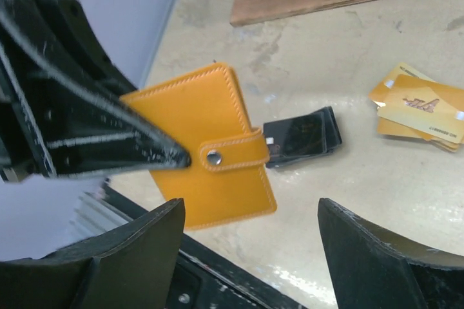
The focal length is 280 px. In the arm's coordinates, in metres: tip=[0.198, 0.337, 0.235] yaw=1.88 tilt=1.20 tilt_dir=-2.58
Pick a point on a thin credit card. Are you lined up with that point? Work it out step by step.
Thin credit card: pixel (431, 106)
Where the gripper would land if lowered straight down: (353, 230)
Error right in the image ≈ 0.101 m
Error up in the image ≈ 0.122 m
Image right, in the arm's axes = (cos(yaw), sin(yaw)) = (cos(1.88), sin(1.88)) = (-0.304, 0.953)
Image up, in the arm's axes = (-sin(yaw), cos(yaw)) = (-0.953, -0.304)
Move = error right × image right + error up × image up = 0.101 × (-0.304, 0.953) + 0.122 × (-0.953, -0.304) = (-0.147, 0.059) m
Goal = tip + move = (0.198, 0.337) + (-0.147, 0.059) = (0.051, 0.396) m
Length of the move = √((-0.147)² + 0.059²) = 0.158 m
Lined up (within 0.02 m)? 0.158 ≥ 0.02, so no
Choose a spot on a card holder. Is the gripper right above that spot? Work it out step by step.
Card holder: pixel (192, 105)
Where the gripper would land if lowered straight down: (353, 230)
Error right in the image ≈ -0.026 m
Error up in the image ≈ 0.059 m
Image right, in the arm's axes = (cos(yaw), sin(yaw)) = (cos(1.88), sin(1.88)) = (-0.304, 0.953)
Image up, in the arm's axes = (-sin(yaw), cos(yaw)) = (-0.953, -0.304)
Move = error right × image right + error up × image up = -0.026 × (-0.304, 0.953) + 0.059 × (-0.953, -0.304) = (-0.048, -0.043) m
Goal = tip + move = (0.198, 0.337) + (-0.048, -0.043) = (0.150, 0.294) m
Length of the move = √((-0.048)² + (-0.043)²) = 0.064 m
Lined up (within 0.02 m)? 0.064 ≥ 0.02, so no
